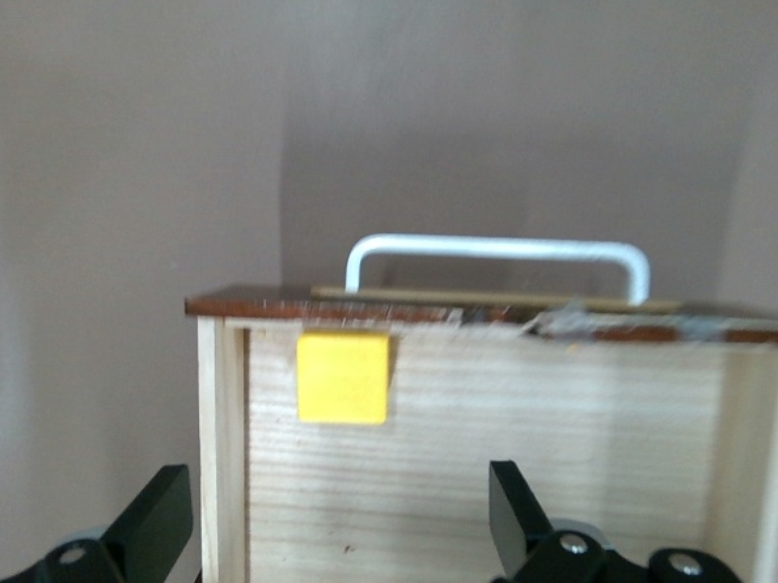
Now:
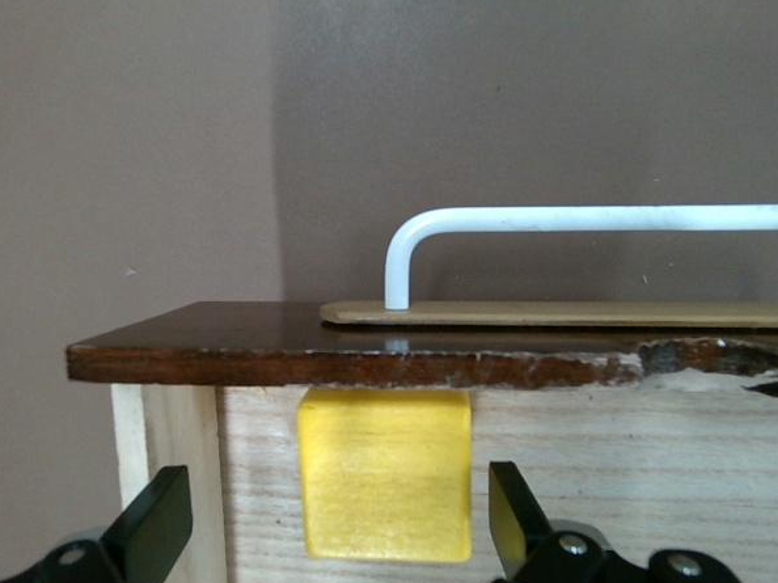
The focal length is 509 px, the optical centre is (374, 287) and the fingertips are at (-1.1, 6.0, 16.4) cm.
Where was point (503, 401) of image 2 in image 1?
[416, 346]
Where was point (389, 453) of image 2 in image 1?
[344, 362]
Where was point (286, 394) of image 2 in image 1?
[287, 339]
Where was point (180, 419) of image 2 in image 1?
[228, 349]
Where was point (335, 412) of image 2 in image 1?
[317, 339]
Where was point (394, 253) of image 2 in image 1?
[352, 259]
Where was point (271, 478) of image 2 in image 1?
[275, 392]
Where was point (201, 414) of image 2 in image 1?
[236, 350]
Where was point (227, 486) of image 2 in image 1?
[247, 397]
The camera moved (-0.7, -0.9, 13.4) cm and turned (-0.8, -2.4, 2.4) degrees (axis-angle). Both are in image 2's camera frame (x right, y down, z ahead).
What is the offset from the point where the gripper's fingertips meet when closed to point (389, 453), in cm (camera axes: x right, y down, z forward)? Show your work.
Same point in image 1: (344, 362)
Lens distortion: small
Corrected for the turn = (344, 362) rotated by (0.8, 2.4, -2.4) degrees = (368, 355)
Parallax in y = 355 − 453 = -98 px
Pixels from centre = 355 − 287 = 68 px
Depth = (focal length × move down − pixels from centre × move ahead) / parallax = (509 × (-0.9) − 68 × 13.4) / (-98) = (-458.1 − 911.2) / (-98) = -1369.3 / (-98) = 14.0 cm
Right of the camera = (x − centre x) × depth / focal length = (389 − 374) × 14.0 / 509 = 0.4 cm
Down from the camera = (y − centre y) × depth / focal length = (453 − 287) × 14.0 / 509 = 4.6 cm
From the fingertips = (right, down, depth) − fingertips = (0.4, 4.6, 14.0) − (-1.1, 6.0, 16.4) = (1.5, -1.4, -2.4) cm
Between the fingers? maybe
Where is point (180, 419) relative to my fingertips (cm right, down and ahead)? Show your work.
Same point in image 1: (228, 349)
Lens distortion: small
Corrected for the turn = (228, 349) rotated by (0.8, 2.4, -2.4) degrees = (254, 347)
Parallax in x = 254 − 180 = 74 px
Pixels from centre = 254 − 374 = -120 px
Depth = (focal length × move right − pixels from centre × move ahead) / parallax = (509 × (-0.7) − (-120) × 13.4) / 74 = (-356.3 − (-1608)) / 74 = 1251.7 / 74 = 16.9 cm
Right of the camera = (x − centre x) × depth / focal length = (180 − 374) × 16.9 / 509 = -6.4 cm
Down from the camera = (y − centre y) × depth / focal length = (419 − 287) × 16.9 / 509 = 4.4 cm
From the fingertips = (right, down, depth) − fingertips = (-6.4, 4.4, 16.9) − (-1.1, 6.0, 16.4) = (-5.3, -1.6, 0.5) cm
Between the fingers? no
